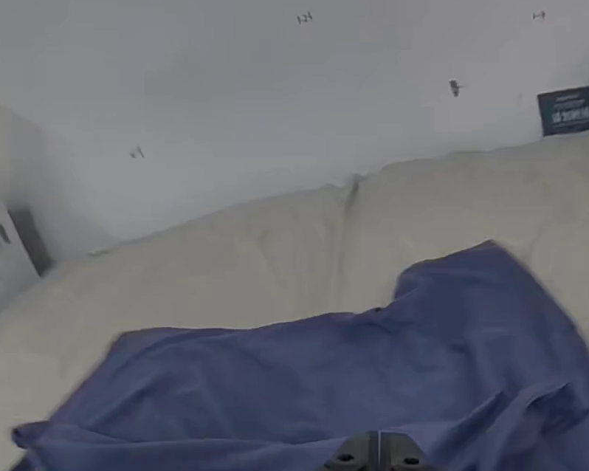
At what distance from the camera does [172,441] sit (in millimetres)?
379

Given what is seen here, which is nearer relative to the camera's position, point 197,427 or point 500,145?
point 197,427

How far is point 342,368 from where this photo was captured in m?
0.39

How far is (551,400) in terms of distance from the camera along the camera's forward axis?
22.5cm

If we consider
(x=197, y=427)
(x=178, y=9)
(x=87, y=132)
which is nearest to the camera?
(x=197, y=427)

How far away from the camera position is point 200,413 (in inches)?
15.81

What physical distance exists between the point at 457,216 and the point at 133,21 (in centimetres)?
111.9

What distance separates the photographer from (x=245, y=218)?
1.05 metres

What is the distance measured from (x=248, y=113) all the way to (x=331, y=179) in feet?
1.00

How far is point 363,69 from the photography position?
3.448 feet

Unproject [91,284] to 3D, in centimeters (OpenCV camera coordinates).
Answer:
(-51.8, 11.7, 99.6)

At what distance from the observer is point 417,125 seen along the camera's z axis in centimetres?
107.2

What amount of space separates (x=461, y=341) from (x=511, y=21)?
37.29 inches

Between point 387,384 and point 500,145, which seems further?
point 500,145

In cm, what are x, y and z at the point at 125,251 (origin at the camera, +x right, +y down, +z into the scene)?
(-49.9, 4.3, 118.8)

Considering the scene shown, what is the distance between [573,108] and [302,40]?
763 millimetres

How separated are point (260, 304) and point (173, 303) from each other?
0.20 m

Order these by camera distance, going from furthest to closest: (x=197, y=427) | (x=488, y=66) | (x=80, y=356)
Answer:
(x=488, y=66), (x=80, y=356), (x=197, y=427)

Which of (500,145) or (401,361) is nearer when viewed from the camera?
(401,361)

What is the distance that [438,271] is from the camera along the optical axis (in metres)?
0.45

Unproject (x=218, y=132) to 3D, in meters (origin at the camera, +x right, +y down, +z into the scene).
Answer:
(-0.230, -0.302, 1.220)

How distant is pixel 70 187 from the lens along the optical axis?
1.45 meters

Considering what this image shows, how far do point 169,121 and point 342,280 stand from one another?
91.4cm
